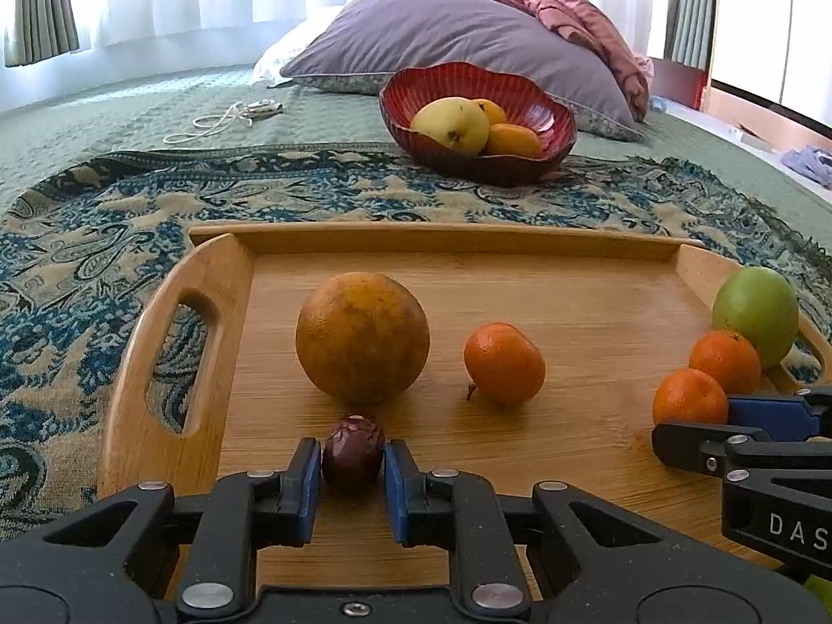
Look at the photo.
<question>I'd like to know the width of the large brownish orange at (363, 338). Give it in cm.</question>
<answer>5.1 centimeters</answer>
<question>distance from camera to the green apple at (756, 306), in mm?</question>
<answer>197 millimeters</answer>
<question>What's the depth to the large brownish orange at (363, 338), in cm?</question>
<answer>17.6 centimeters</answer>
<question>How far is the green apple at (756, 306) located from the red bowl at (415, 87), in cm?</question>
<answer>45.5 centimeters</answer>
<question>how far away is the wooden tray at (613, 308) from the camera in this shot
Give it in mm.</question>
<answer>265 millimeters</answer>
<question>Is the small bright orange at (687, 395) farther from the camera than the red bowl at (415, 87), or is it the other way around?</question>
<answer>the red bowl</answer>
